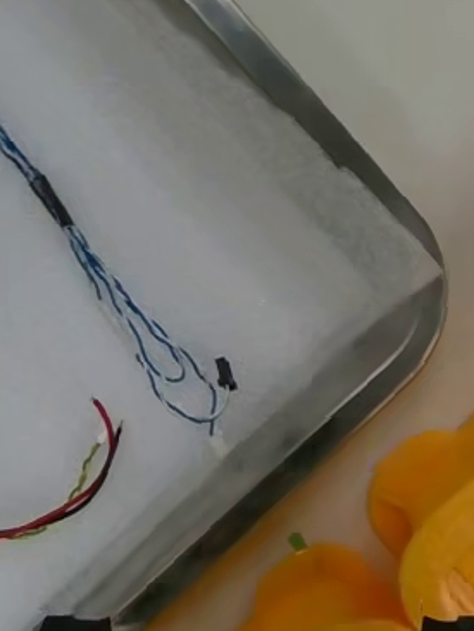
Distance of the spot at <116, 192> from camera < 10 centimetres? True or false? False
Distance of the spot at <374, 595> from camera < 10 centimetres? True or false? False
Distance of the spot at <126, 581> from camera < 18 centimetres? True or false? False
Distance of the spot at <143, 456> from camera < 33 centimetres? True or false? True
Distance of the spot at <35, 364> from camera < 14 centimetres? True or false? False
